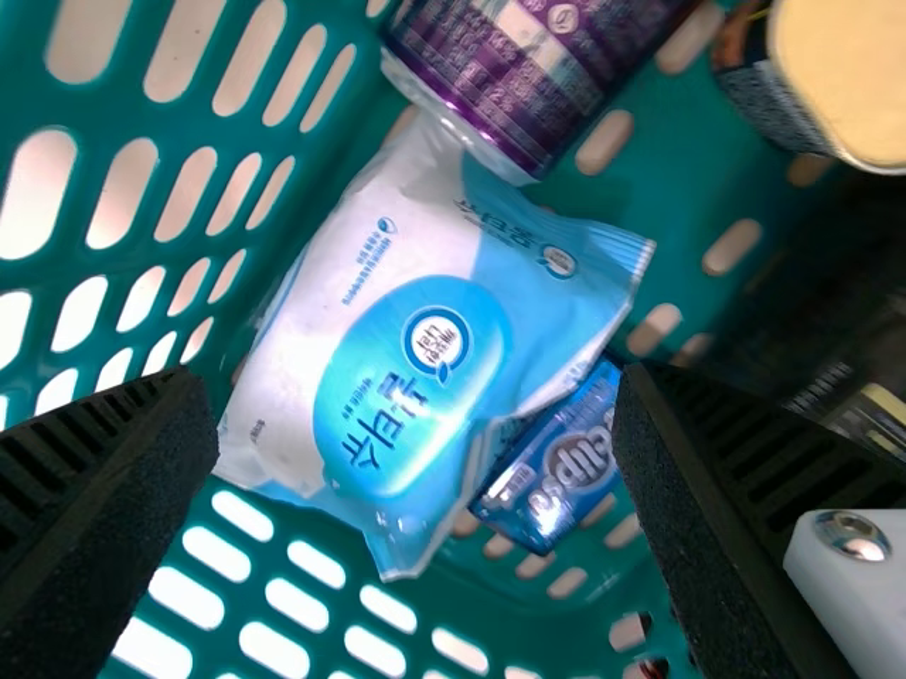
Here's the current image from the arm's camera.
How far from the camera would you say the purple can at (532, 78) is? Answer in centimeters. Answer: 12.4 cm
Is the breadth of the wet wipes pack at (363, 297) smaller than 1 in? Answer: No
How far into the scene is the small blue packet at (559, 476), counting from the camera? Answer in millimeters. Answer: 194 mm
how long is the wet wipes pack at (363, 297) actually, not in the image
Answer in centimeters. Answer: 12.0 cm
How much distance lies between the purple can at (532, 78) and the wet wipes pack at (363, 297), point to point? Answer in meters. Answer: 0.072 m
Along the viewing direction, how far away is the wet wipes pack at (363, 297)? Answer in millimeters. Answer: 157 mm
